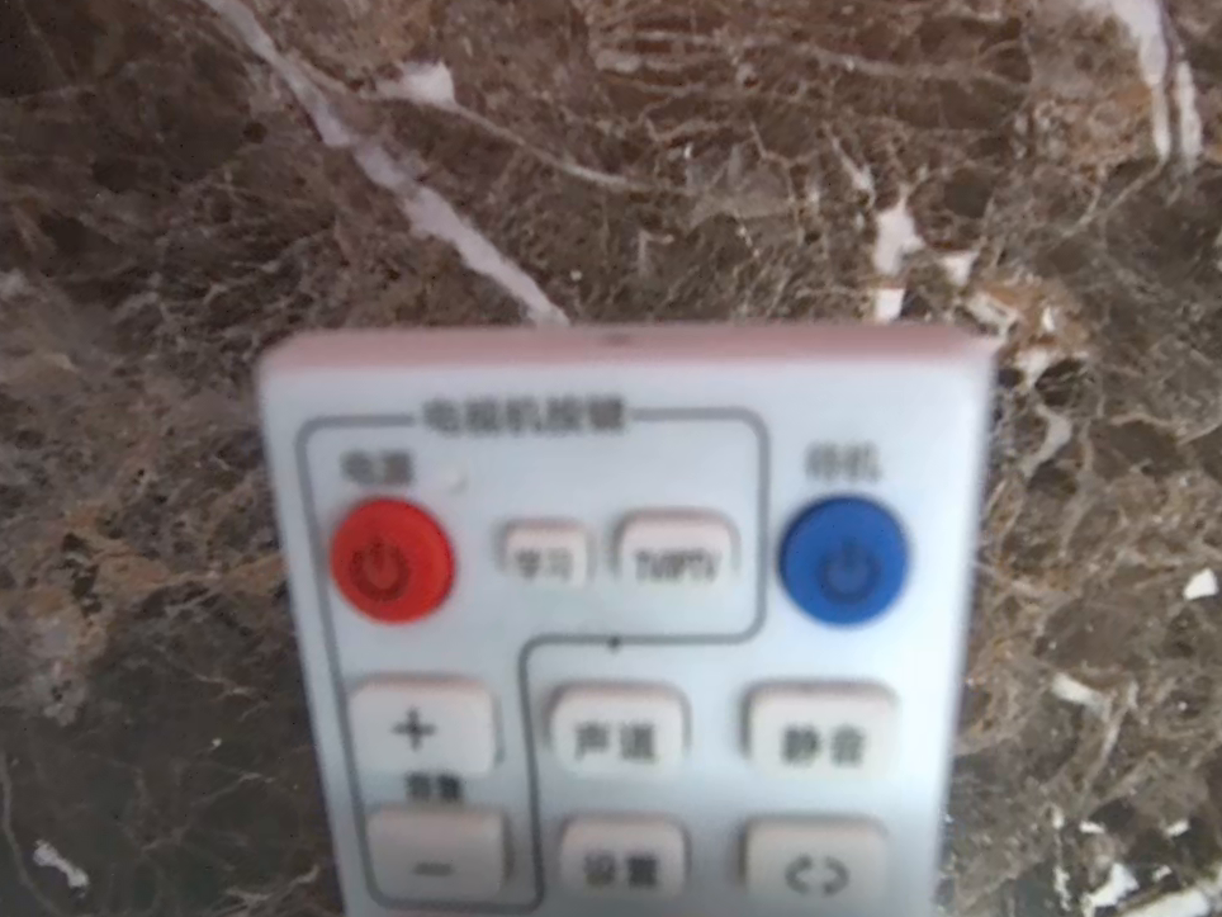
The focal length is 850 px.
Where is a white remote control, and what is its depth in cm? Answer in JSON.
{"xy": [634, 546], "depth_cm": 5.8}
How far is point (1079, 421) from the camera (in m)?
0.15
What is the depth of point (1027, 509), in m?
0.15
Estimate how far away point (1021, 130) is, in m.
0.15
